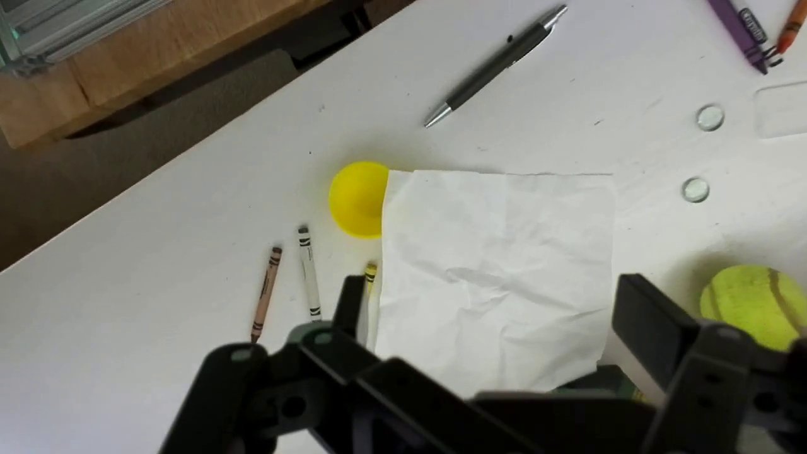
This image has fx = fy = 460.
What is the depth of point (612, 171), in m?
0.362
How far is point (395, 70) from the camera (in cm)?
37.3
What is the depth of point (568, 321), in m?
0.376
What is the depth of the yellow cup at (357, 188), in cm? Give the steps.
Actual size ≈ 5.8 cm
Edges: (352, 235), (361, 161)
Apparent size = √((361 − 352)² + (235 − 161)²) = 75 px
Depth = focal length × actual size / apparent size = 460 × 5.8 / 75 = 35.6 cm
